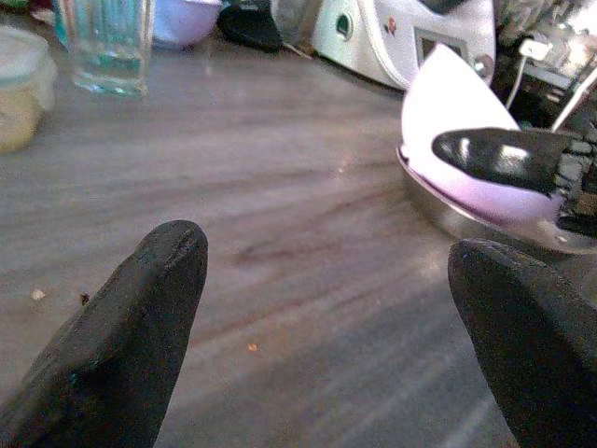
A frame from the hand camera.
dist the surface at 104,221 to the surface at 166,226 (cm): 10.9
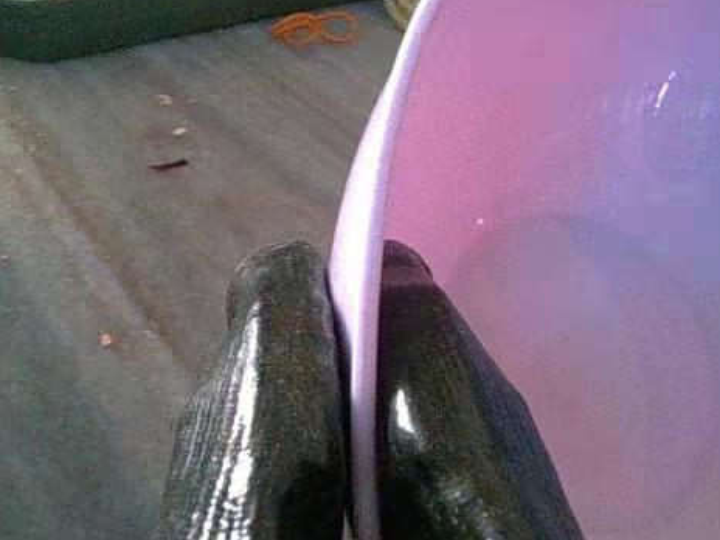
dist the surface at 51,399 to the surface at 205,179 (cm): 7.8
